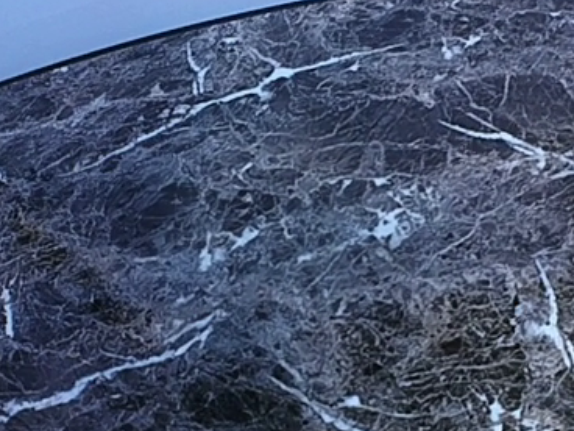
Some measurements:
I'd like the distance from the camera to the spot at pixel x=487, y=395.
Answer: 267 millimetres
Need the closer of the spot at pixel x=267, y=47 and the spot at pixel x=471, y=336 to the camera.
Answer: the spot at pixel x=471, y=336
Along the viewing direction, how far away is the spot at pixel x=412, y=272?
Answer: 313 millimetres
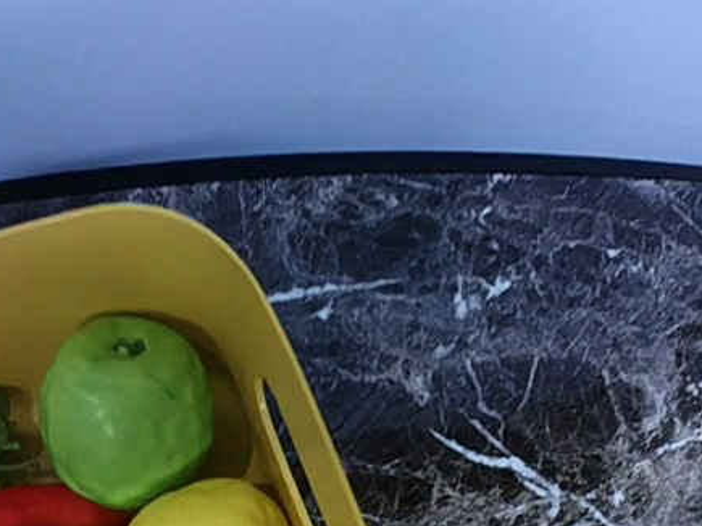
I'd like the distance from the camera to the spot at pixel x=279, y=513.
Answer: 195 millimetres
Need the closer of the spot at pixel x=375, y=125 and the spot at pixel x=604, y=354 to the camera.
Answer: the spot at pixel x=604, y=354
Along the viewing direction, how far away is the spot at pixel x=234, y=112?
Answer: 330 millimetres
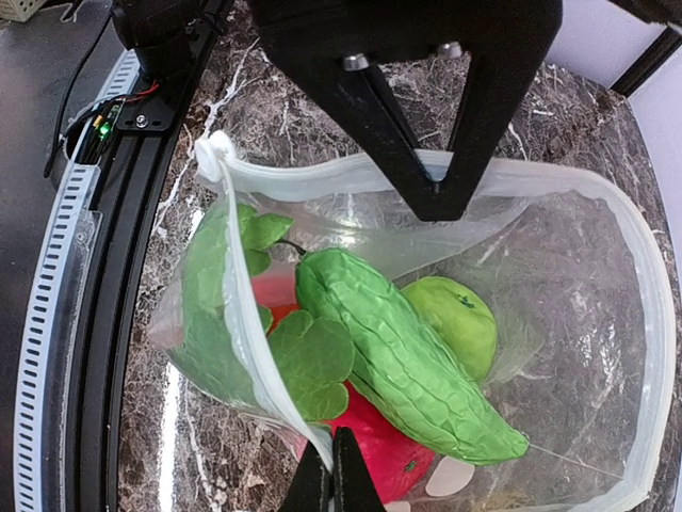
I'd like the distance from the camera to the spot at pixel x=102, y=133.
Answer: 342 millimetres
Need the closer of the spot at pixel x=70, y=96 and the spot at pixel x=500, y=109 to the camera.
Answer: the spot at pixel x=500, y=109
Along the viewing direction, how far away is the spot at pixel x=361, y=264?
Answer: 140 millimetres
